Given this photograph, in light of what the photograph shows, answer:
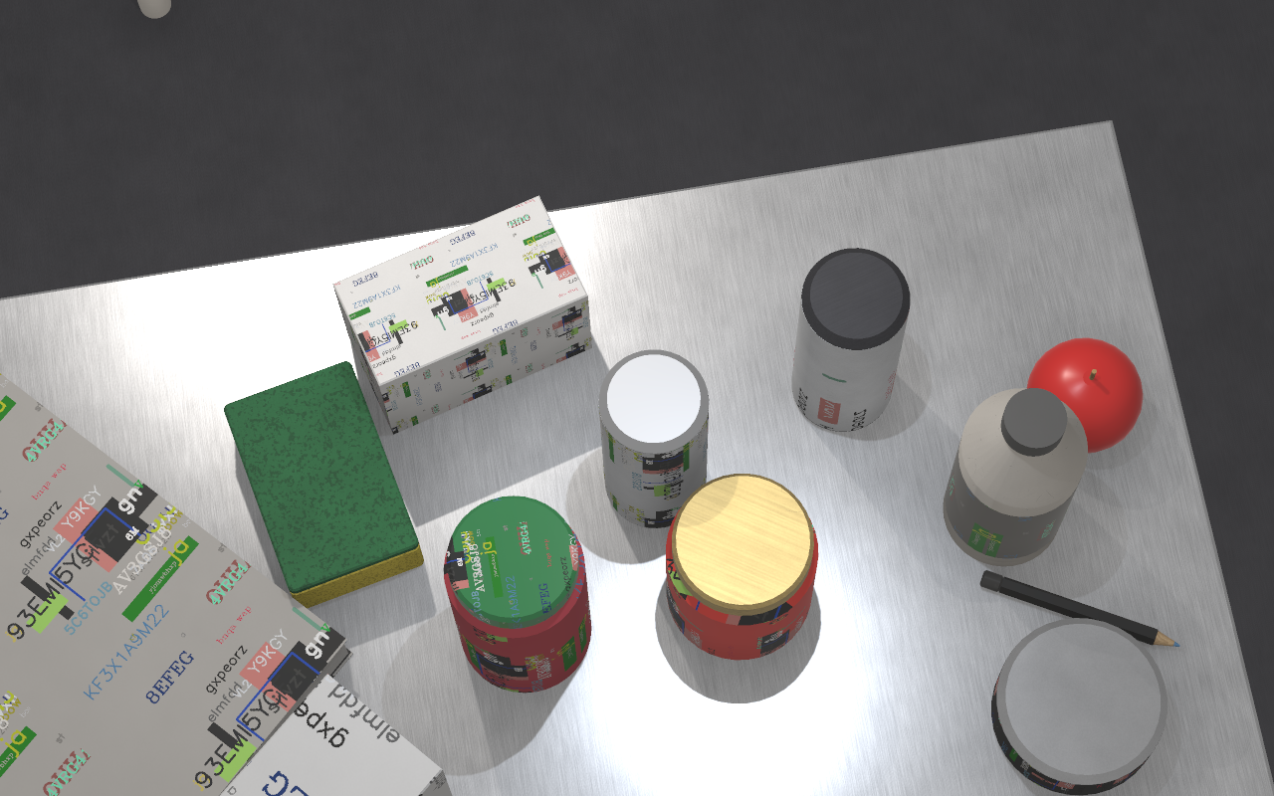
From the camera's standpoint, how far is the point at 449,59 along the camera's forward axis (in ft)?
8.415

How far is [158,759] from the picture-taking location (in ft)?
4.748

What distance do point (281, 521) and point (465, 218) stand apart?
106.1cm

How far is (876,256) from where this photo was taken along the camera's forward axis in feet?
4.653

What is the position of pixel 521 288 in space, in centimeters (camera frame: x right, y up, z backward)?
(-5.9, 5.6, -147.4)

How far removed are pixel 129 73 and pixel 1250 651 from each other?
3.563ft

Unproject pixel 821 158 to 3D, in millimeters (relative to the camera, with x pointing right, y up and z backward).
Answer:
(161, 208, -2529)

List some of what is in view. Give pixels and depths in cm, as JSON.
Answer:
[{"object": "box", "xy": [466, 314], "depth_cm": 147.0}]

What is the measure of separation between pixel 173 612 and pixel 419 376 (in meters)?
0.172

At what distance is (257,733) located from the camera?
1.451 meters

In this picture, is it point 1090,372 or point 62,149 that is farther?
point 62,149

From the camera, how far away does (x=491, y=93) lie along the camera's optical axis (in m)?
2.554

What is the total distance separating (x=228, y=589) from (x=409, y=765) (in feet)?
0.818

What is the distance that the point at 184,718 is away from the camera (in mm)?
1454

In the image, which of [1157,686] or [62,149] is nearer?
[1157,686]

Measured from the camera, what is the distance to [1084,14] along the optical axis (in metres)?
2.572

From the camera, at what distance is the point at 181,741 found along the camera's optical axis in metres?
1.450
